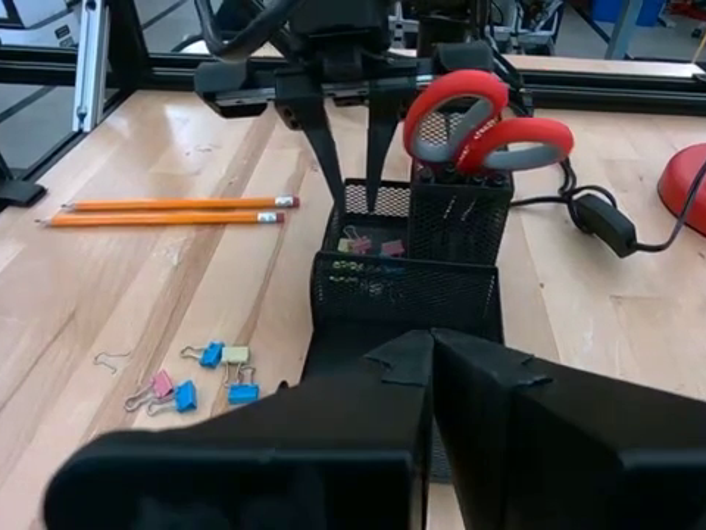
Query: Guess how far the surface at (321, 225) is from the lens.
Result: 14.9 in
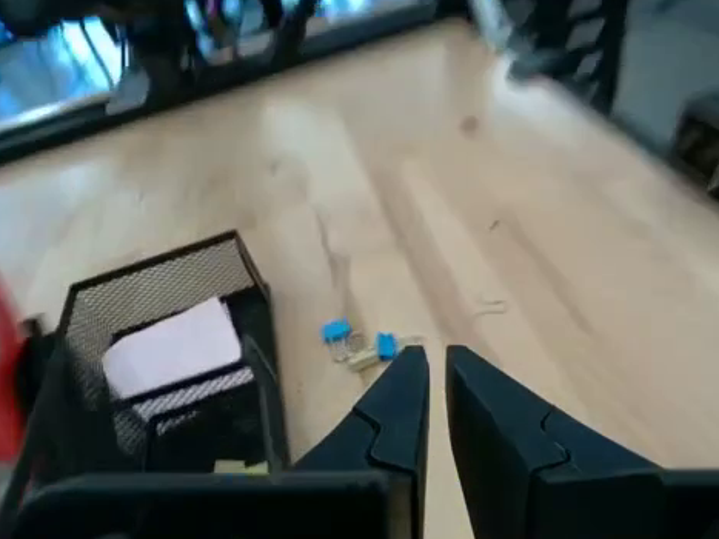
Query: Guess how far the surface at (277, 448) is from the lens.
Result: 9.2 in
